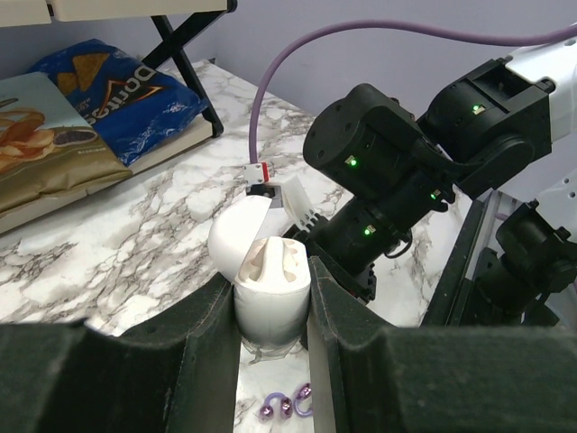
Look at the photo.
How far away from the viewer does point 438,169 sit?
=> 25.7 centimetres
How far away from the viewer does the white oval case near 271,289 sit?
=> 10.0 centimetres
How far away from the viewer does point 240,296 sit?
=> 10.4 centimetres
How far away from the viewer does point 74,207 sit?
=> 44.4 centimetres
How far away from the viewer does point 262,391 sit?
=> 33.5 centimetres
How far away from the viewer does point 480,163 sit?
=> 24.5 centimetres
